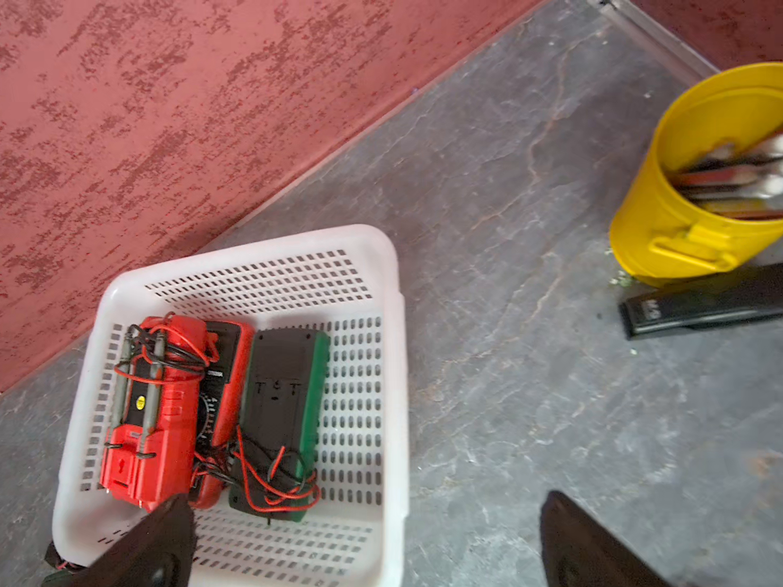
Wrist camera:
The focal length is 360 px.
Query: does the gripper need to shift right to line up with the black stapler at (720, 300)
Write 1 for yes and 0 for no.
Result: 1
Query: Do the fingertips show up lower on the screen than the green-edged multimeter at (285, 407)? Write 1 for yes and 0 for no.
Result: 1
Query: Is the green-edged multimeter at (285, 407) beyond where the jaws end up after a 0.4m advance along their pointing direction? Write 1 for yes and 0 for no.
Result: 0
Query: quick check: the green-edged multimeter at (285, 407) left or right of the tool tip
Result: left
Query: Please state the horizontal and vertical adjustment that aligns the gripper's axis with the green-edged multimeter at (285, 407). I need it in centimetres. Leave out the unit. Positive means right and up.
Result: (-7.7, -14.9)
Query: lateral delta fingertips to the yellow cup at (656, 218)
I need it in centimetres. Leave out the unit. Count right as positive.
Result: 19.3
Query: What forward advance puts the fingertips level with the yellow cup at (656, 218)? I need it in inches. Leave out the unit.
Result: 6.9
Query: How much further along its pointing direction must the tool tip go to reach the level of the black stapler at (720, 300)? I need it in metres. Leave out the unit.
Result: 0.162
